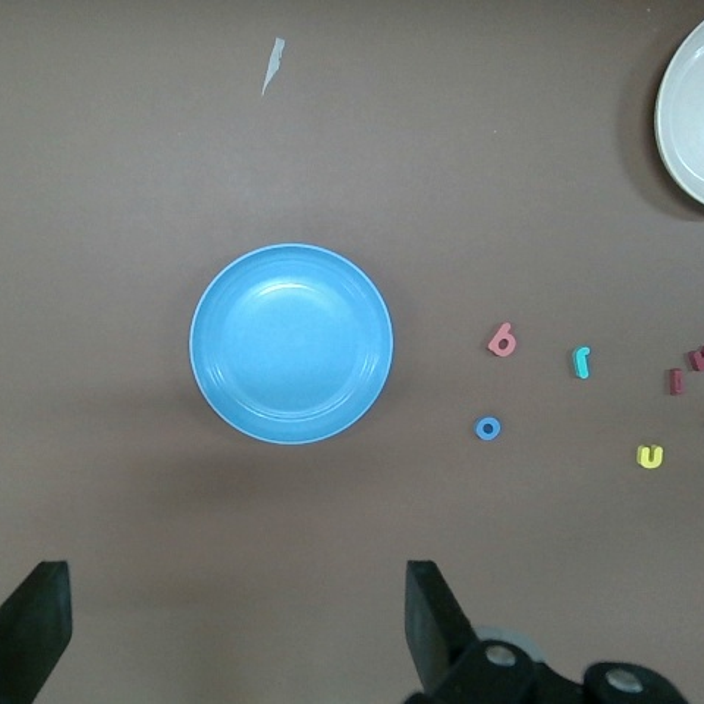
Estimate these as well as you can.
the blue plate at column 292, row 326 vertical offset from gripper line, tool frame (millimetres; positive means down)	-58
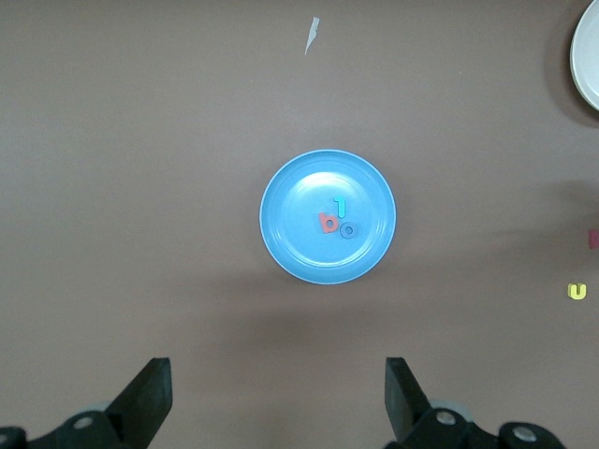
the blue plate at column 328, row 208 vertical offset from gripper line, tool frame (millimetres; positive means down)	-59
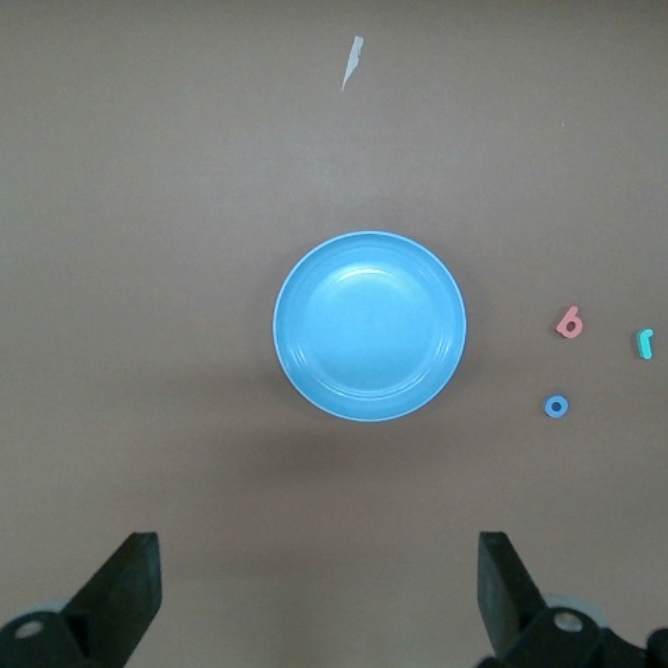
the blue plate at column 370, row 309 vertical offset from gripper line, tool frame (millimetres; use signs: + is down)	-58
